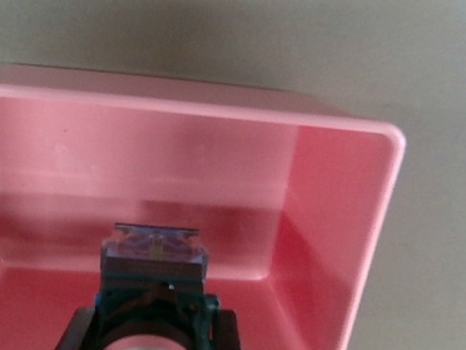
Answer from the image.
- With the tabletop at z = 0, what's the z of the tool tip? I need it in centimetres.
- The tips are 6.7 cm up.
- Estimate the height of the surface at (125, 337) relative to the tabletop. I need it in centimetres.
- It's 9.7 cm up.
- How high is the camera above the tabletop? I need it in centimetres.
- It's 20.0 cm up.
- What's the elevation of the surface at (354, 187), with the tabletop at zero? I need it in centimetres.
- Its height is 5.6 cm.
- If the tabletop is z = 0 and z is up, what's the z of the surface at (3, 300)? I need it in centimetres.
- It's 2.3 cm up.
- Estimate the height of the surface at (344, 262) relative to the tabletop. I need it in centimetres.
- Its height is 6.2 cm.
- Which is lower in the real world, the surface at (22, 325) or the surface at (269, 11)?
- It's the surface at (269, 11).
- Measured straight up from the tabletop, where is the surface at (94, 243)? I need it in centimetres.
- It's 0.0 cm up.
